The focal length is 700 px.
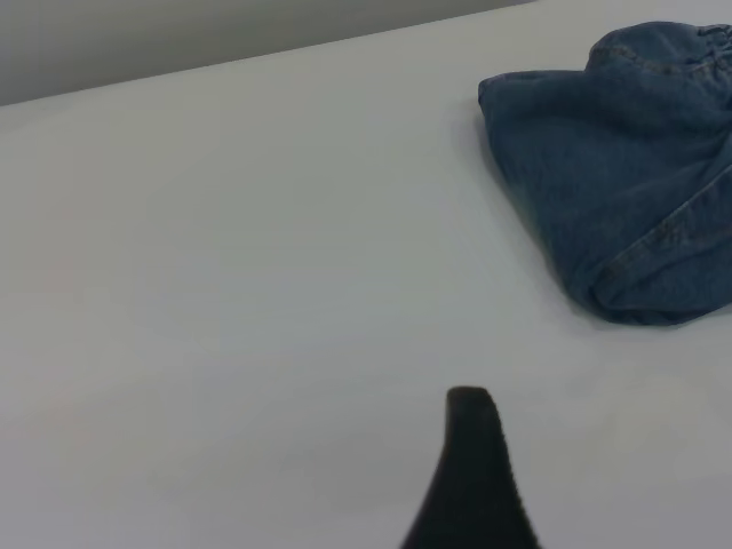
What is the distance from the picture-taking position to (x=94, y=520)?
43.9 centimetres

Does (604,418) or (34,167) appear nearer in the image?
(604,418)

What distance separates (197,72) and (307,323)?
0.32 meters

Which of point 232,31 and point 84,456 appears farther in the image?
point 232,31

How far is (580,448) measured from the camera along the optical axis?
44.7 cm

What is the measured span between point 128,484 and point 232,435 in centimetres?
7.0

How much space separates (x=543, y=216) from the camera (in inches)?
21.05

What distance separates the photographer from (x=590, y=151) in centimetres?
54.4

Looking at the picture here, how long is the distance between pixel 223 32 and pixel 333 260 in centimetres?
31.2

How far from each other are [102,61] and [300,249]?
326 mm

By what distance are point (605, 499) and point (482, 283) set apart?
0.572 feet

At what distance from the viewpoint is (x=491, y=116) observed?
0.58 m

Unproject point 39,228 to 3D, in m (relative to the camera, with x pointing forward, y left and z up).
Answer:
(0.584, 0.276, 0.045)

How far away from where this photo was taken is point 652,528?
1.371 ft

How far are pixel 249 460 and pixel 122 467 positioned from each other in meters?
0.08

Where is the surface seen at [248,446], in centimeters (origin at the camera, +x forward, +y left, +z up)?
(46.2, 8.2, -10.8)

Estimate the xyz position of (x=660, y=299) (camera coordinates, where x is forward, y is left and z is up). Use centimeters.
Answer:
(48.4, -19.7, -1.1)

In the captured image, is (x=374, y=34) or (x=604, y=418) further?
(x=374, y=34)

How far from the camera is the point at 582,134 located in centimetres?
55.3

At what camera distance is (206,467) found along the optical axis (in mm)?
455

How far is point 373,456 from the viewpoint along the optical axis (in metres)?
0.45
